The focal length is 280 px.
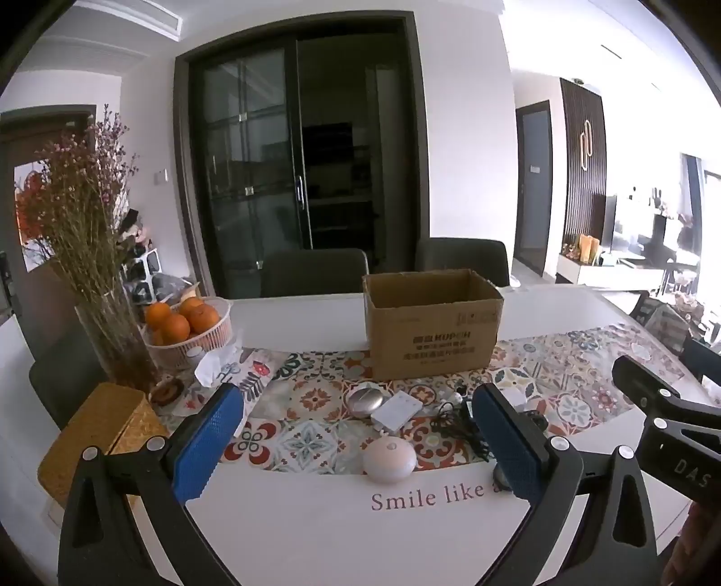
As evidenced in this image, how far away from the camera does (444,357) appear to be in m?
0.468

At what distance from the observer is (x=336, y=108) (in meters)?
1.430

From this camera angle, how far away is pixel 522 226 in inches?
127.73

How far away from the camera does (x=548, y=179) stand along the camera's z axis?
241.7cm

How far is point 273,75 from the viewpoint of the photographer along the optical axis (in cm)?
120.4

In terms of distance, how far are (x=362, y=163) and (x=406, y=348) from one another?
4.994 ft

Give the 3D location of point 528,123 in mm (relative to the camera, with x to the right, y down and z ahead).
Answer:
(2176, -2334, 2446)

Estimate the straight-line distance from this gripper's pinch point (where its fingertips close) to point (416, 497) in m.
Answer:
0.266

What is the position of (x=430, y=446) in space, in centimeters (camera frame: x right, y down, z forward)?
(10.5, 20.2, 35.4)

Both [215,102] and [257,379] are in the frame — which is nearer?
[257,379]

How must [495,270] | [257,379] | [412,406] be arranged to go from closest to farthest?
[412,406] < [257,379] < [495,270]

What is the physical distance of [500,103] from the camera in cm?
116.5

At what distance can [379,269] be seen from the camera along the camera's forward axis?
1920 millimetres

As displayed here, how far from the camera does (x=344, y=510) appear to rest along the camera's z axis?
27.4cm

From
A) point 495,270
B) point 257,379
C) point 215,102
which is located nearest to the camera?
point 257,379

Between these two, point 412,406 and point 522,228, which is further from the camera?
point 522,228

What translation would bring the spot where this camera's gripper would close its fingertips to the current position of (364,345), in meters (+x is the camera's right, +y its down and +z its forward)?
(0.016, 0.050, 0.465)

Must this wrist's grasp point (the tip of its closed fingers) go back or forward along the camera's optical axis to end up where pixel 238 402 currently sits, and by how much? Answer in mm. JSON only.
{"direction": "back", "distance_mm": 27}

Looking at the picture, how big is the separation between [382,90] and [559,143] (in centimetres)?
202.8

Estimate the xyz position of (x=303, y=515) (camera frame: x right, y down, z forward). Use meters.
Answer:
(-0.067, 0.258, 0.267)

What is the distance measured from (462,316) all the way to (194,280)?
6.082 feet

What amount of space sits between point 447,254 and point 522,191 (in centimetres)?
313.0

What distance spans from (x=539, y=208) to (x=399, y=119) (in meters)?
2.413

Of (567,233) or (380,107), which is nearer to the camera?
(380,107)

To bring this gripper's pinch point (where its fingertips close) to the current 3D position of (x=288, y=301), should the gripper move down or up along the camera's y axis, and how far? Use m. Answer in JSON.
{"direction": "up", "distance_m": 0.051}

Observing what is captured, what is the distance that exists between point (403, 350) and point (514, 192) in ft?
5.053

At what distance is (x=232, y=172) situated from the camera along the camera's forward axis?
1.502 meters
